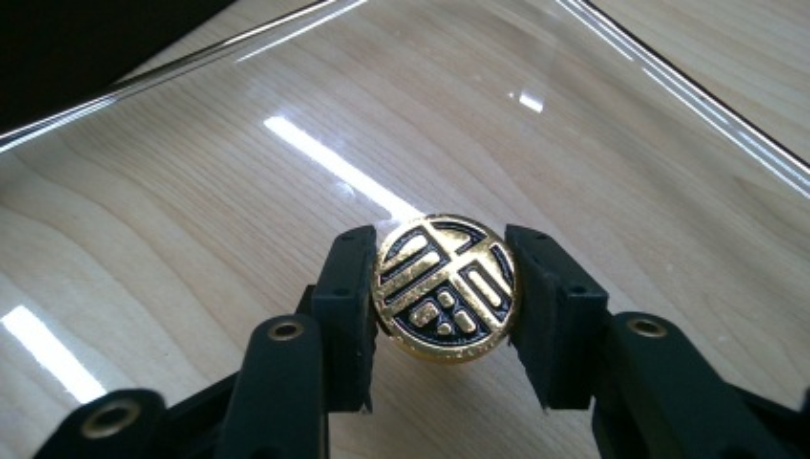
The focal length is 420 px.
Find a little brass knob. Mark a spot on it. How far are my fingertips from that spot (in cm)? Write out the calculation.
Where the fingertips would meet: at (436, 261), depth ≈ 11.2 cm
Little brass knob: at (446, 299), depth ≈ 8.7 cm
Forward = object depth − fingertip depth = 8.7 − 11.2 = -2.5 cm
Right of the fingertips ≈ 0.0 cm
Down from the fingertips ≈ 0.6 cm
Straight-line distance = √(forward² + right² + down²) = √((-2.5)² + 0.0² + 0.6²) = 2.6 cm
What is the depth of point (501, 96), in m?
0.17
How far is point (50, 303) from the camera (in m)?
0.13
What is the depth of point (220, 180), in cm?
14.9
